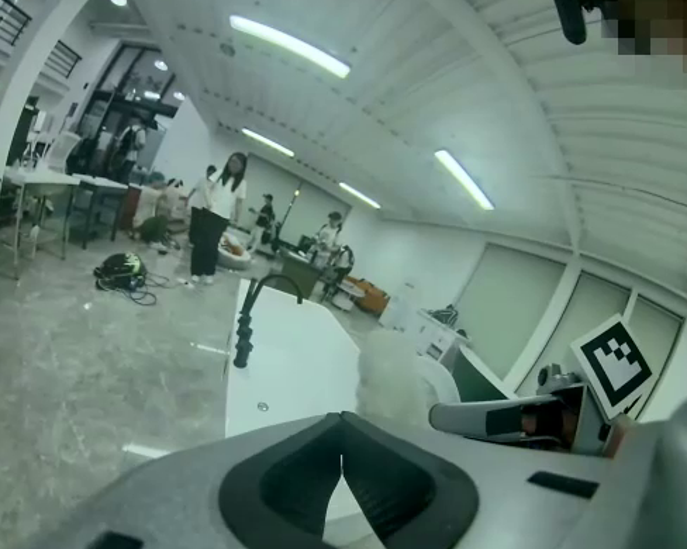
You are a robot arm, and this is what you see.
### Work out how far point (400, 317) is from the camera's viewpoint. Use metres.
4.565 metres.

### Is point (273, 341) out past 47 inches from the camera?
Nope.

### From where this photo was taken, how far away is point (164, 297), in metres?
1.613 metres.

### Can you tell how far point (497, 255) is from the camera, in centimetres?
349.8 centimetres.

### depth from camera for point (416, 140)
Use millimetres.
2709 millimetres.

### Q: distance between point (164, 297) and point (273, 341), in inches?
61.3 inches.

